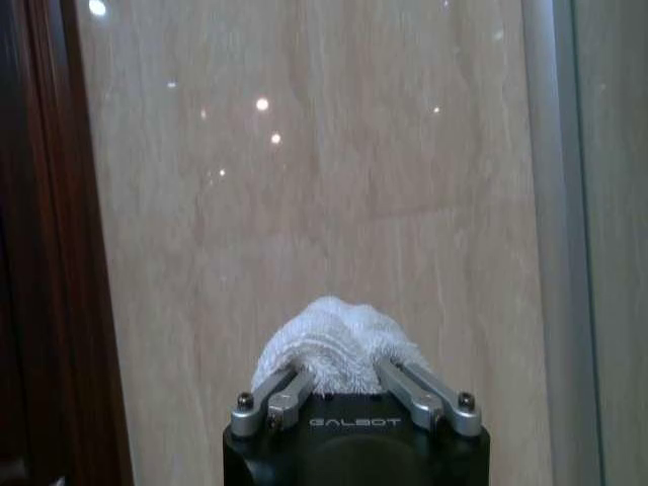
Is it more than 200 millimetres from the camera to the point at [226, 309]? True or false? True
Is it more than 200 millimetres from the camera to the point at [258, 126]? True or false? True
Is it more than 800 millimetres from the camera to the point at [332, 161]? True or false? False
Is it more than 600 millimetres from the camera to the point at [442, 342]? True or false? False
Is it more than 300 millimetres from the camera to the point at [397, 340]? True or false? False
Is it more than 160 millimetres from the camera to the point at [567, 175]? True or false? True
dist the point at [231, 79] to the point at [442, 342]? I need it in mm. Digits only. 335
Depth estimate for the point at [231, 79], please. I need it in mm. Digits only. 370
